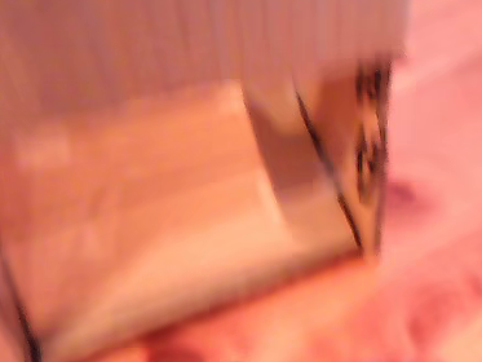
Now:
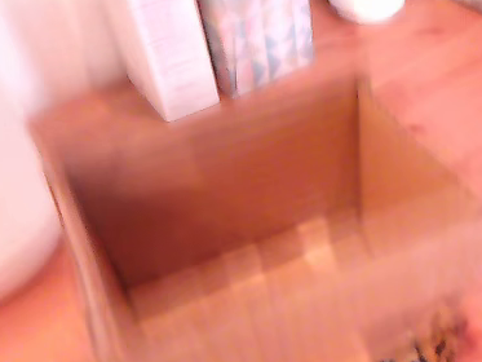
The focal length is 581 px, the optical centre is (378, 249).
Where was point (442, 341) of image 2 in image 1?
[360, 151]
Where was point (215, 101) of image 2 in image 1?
out of view
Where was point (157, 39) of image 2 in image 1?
out of view
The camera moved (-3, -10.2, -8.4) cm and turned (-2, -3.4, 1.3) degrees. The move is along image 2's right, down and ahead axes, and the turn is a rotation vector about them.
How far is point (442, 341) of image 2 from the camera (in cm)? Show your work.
Same point in image 1: (360, 151)
Lens distortion: small
With the camera's turn undone = (360, 151) rotated by (2, 3.4, -1.3) degrees = (392, 130)
Disparity in y = 130 - 341 = -211 px
Pixels from centre = 130 - 249 = -119 px
Depth = (focal length · move down - pixels from centre · move ahead) / disparity = (581 · (-10.2) - (-119) · (-8.4)) / (-211) = (-5926.2 - 999.6) / (-211) = -6925.8 / (-211) = 32.8 cm
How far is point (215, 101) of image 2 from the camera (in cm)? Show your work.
Same point in image 1: out of view, so can't triangulate
Estimated depth ≈ 53.1 cm
